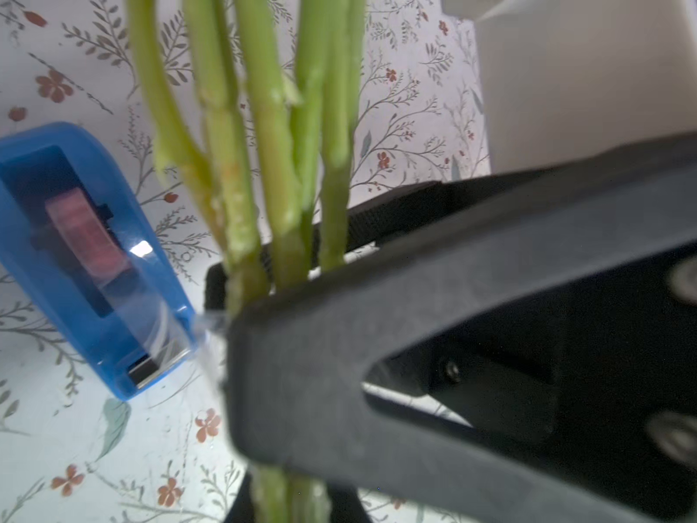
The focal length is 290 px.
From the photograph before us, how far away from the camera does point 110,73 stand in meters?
0.150

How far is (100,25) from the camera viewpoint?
147mm

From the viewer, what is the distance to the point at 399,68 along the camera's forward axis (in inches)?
12.32

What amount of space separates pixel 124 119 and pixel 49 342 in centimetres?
12.1

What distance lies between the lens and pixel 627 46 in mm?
76

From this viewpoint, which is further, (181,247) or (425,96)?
(425,96)

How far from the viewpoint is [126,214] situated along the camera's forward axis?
0.114m

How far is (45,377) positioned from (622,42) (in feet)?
0.768

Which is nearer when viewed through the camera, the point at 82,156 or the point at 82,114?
the point at 82,156

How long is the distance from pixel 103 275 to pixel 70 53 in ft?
0.419

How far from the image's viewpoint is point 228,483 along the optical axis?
16.7 cm

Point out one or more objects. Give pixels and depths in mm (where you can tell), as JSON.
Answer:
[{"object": "stems", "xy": [267, 136]}, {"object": "dispenser", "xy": [76, 254], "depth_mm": 100}, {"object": "clear strip", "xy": [208, 327]}]

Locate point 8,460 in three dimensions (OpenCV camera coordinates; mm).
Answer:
(-153, 85, 109)

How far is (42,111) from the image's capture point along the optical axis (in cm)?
12.7

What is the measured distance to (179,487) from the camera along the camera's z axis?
0.151 meters

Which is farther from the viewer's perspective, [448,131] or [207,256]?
[448,131]

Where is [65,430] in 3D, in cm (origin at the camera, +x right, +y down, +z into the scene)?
(-13.8, 7.8, 12.3)

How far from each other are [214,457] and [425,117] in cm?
34.1
